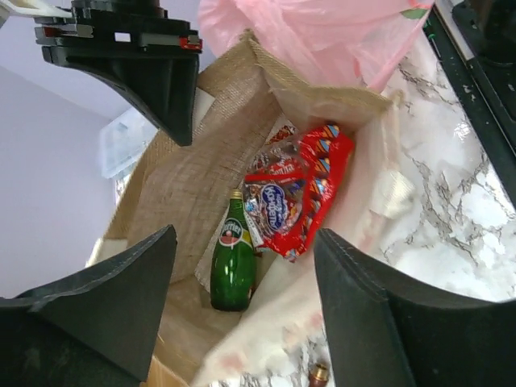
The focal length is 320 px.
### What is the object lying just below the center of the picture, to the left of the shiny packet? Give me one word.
Bottle

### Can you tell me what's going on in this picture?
A robot gripper is held over an open tan bag containing a green bottle and a shiny red and blue packet, with a pink plastic bag nearby on a marbled surface.

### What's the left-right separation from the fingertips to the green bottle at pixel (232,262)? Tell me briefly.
3.6 cm left or so.

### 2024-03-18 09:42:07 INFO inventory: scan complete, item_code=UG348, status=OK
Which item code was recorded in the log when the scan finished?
The item code is UG348.

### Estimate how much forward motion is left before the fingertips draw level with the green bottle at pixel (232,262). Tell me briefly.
Estimated 15.2 cm.

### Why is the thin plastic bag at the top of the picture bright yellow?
The plastic bag at the top is pink, not yellow.

